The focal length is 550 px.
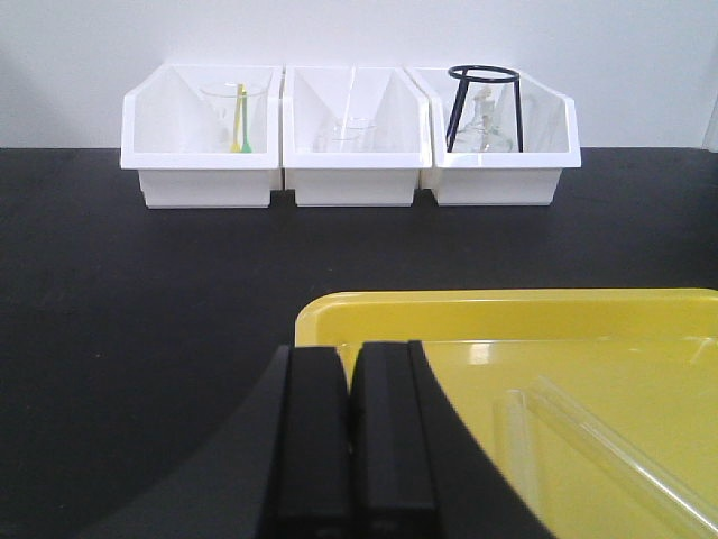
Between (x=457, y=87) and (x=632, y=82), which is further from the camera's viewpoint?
(x=632, y=82)

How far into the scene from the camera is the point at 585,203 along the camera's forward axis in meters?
0.633

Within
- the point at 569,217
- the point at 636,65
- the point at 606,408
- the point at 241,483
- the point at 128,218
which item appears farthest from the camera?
the point at 636,65

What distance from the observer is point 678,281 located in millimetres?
488

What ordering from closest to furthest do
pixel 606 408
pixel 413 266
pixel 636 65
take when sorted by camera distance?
1. pixel 606 408
2. pixel 413 266
3. pixel 636 65

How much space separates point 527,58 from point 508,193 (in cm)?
25.4

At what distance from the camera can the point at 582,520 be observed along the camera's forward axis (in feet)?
0.919

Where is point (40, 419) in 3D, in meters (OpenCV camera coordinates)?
(-0.178, 0.101, 0.324)

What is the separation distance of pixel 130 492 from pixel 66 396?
3.57 inches

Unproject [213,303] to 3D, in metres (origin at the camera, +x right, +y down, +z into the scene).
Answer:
(-0.105, 0.046, 0.432)

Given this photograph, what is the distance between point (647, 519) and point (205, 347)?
0.279 m

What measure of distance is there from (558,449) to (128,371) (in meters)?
0.269

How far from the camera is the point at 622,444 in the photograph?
325 mm

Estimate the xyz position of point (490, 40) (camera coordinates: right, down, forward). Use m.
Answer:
(0.189, -0.272, 0.739)

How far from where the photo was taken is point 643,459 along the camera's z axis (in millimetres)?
315

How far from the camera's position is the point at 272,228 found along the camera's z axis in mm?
551

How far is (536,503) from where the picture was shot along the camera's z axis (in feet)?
0.945

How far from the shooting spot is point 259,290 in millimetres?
451

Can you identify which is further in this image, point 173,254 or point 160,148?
point 160,148

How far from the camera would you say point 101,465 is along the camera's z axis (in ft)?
0.975

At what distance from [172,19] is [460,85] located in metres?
0.366

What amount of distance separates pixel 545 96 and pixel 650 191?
0.178 metres

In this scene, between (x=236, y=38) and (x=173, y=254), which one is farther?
(x=236, y=38)
